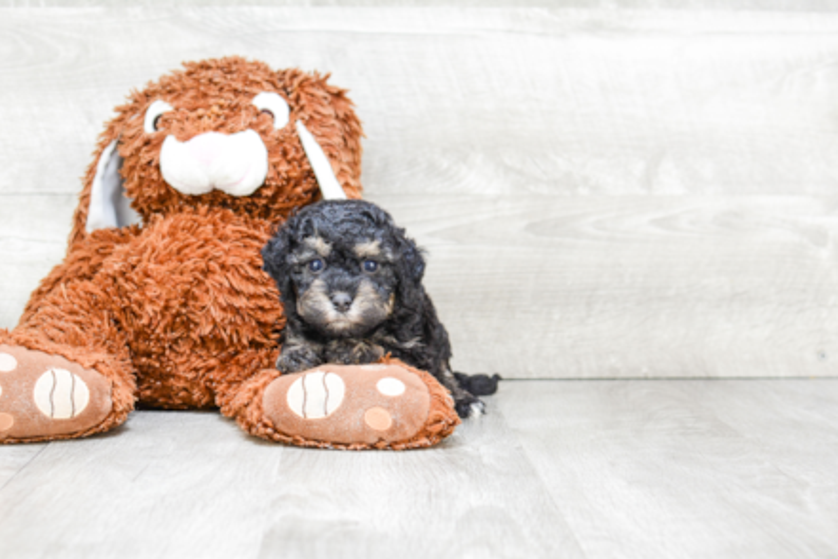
Let's figure out how wide the puppy located at (360,297) is. Use cm.
14.3 centimeters
Where along the depth axis is the puppy located at (360,297), counting from the camera? Use cm.
114.9 centimeters
